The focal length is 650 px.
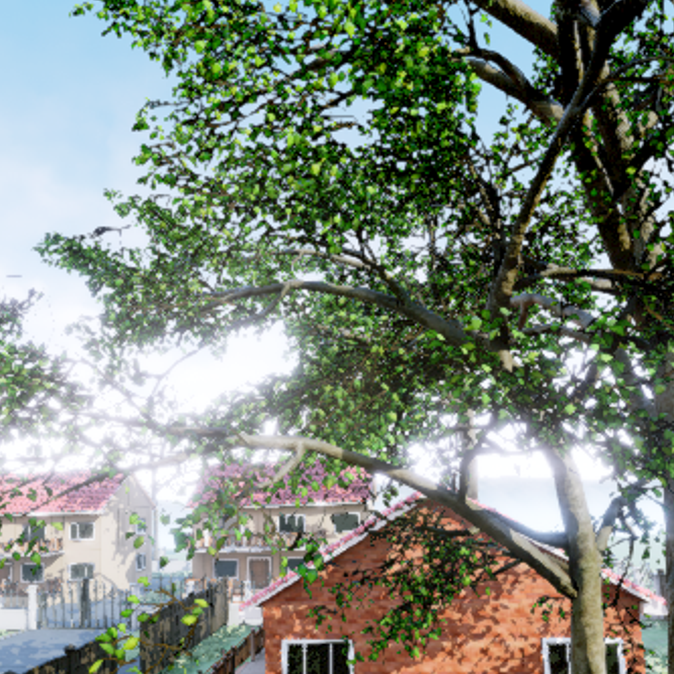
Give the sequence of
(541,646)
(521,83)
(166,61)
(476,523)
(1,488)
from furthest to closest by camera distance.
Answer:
(1,488) > (166,61) > (541,646) > (521,83) > (476,523)

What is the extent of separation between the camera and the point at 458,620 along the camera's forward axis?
55.9 ft

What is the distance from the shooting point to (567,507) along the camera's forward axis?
325 inches

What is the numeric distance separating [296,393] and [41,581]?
155 feet

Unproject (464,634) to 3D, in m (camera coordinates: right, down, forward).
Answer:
(3.41, 8.08, 16.92)

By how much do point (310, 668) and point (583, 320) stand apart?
11631 mm

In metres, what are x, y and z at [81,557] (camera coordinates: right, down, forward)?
(-19.30, 16.77, 46.51)

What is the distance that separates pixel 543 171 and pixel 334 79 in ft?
13.2

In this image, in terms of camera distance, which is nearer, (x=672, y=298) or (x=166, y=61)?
(x=672, y=298)

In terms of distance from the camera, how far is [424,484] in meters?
8.07

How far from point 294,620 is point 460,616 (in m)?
4.57

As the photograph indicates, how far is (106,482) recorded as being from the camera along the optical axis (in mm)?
50520

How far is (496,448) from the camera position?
6569mm

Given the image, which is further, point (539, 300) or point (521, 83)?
point (539, 300)

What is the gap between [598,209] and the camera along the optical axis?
1132 centimetres

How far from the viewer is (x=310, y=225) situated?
8.12 metres

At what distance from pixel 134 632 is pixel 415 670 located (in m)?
22.5

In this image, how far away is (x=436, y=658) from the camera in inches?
663

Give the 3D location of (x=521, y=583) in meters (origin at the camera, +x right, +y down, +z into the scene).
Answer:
(4.92, 6.71, 17.11)

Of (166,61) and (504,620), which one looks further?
(166,61)

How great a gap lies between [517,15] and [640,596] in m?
13.9

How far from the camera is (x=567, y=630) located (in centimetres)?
1671

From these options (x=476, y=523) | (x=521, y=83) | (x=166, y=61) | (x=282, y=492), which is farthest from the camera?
(x=282, y=492)
